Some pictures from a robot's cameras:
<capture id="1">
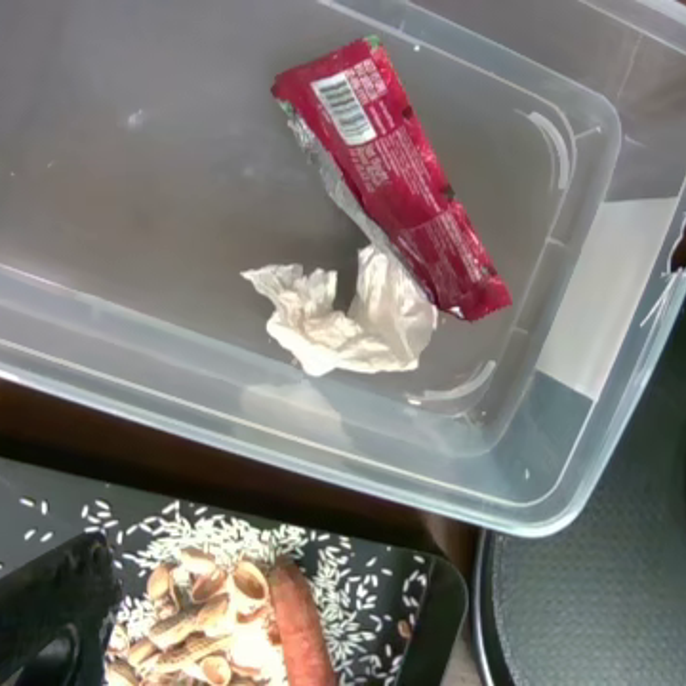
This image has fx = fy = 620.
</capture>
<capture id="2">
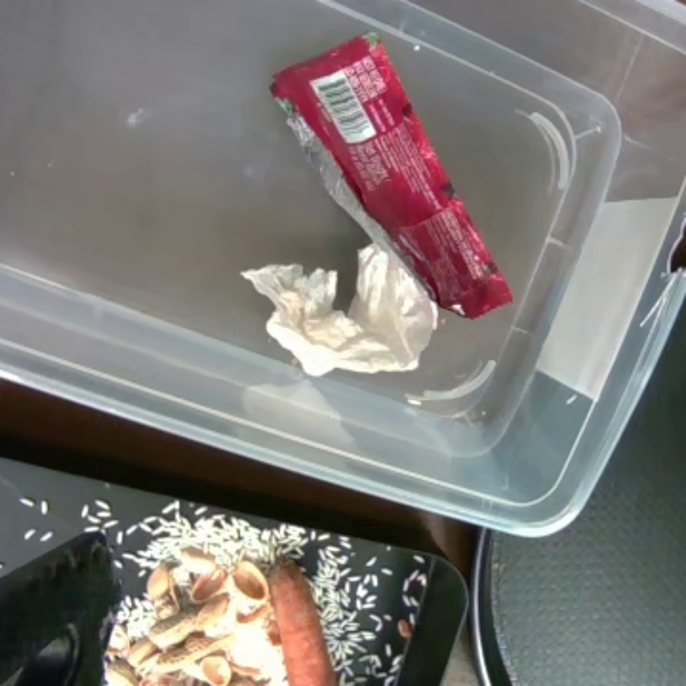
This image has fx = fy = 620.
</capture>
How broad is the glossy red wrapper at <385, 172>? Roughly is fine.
45 mm
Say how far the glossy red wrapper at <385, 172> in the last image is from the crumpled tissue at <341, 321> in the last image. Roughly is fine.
67 mm
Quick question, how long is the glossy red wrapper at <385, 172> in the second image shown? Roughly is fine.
128 mm
